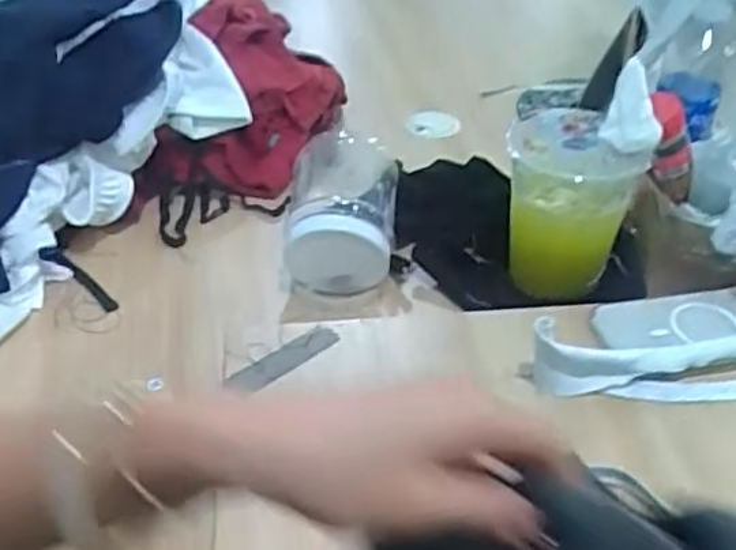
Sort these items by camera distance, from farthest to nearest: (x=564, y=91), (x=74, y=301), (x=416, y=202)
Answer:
1. (x=564, y=91)
2. (x=416, y=202)
3. (x=74, y=301)

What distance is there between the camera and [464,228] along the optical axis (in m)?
0.73

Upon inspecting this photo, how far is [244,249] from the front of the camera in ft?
2.51

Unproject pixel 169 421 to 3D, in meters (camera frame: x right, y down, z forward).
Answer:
(-0.071, 0.052, 0.278)

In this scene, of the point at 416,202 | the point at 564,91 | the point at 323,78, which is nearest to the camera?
the point at 416,202

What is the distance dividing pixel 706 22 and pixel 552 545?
0.61 meters

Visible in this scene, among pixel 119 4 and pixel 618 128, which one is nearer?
pixel 618 128

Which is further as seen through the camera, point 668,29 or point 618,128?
point 668,29

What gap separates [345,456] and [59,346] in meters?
0.46

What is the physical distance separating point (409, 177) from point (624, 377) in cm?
32.5

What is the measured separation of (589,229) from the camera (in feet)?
2.17

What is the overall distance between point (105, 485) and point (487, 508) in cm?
14.1

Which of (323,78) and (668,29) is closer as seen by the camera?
(668,29)

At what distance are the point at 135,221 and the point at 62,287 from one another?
12.8cm

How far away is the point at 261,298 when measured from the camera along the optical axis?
0.69m

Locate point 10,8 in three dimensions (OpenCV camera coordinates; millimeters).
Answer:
(-334, -248, 725)

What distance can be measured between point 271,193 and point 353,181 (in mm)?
106

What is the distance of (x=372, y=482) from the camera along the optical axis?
0.28 meters

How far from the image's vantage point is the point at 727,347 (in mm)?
567

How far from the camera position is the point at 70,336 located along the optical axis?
656mm

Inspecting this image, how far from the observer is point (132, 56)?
0.75m

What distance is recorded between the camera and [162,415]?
27.9 centimetres

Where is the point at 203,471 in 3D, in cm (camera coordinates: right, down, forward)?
(-6.0, 7.2, 28.2)
